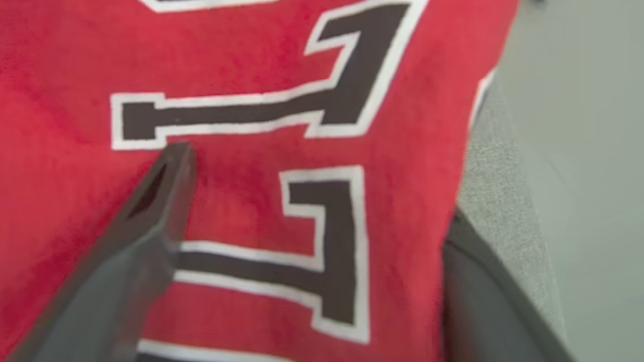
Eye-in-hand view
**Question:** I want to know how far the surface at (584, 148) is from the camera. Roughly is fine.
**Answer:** about 771 mm

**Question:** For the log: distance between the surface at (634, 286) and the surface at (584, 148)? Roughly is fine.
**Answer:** about 214 mm

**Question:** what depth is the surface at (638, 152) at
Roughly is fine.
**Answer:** about 850 mm

